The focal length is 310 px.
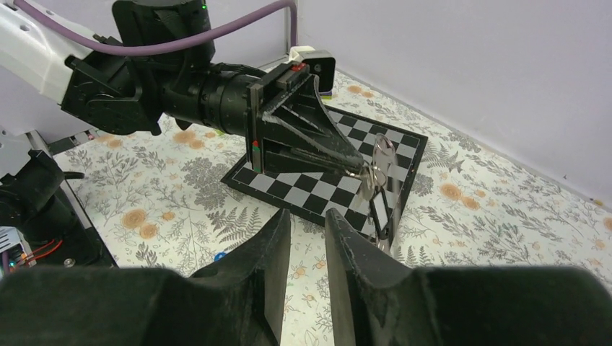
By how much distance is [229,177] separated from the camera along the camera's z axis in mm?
575

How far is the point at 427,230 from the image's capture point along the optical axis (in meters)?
0.532

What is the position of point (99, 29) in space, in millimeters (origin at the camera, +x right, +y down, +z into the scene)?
(-437, -306, 643)

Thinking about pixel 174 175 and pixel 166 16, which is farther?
pixel 174 175

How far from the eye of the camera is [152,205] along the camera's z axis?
0.542 metres

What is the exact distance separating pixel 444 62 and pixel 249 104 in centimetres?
61.0

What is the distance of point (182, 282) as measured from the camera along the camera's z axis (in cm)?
3.7

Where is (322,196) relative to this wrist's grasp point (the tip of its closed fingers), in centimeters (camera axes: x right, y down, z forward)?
(2.5, 1.7, 40.0)

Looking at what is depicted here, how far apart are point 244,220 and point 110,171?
292 mm

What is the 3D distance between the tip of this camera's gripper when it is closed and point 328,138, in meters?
0.114

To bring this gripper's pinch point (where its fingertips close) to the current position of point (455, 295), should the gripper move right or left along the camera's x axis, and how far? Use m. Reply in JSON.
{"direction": "right", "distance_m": 0.016}

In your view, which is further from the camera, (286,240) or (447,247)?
(447,247)

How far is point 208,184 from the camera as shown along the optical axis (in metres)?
0.582

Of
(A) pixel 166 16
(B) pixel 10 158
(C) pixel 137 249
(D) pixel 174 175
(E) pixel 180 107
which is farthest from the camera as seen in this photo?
(D) pixel 174 175

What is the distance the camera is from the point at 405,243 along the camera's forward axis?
1.680ft

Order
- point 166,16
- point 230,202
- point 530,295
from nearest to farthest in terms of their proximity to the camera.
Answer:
point 530,295
point 166,16
point 230,202

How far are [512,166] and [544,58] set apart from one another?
216 mm

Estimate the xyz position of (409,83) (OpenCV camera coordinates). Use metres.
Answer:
(0.254, -0.236, 0.787)

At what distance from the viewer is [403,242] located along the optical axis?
51.3 cm

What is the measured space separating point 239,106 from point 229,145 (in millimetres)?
405

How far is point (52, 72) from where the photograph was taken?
26.1 cm

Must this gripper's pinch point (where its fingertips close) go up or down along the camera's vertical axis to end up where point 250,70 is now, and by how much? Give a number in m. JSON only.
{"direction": "up", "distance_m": 0.118}

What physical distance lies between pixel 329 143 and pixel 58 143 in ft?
2.292

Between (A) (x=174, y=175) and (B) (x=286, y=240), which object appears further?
(A) (x=174, y=175)

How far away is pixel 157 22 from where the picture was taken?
0.237 meters

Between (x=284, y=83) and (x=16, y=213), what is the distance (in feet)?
1.311

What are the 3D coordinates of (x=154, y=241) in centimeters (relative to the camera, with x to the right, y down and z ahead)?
(-24.6, 10.4, 49.5)
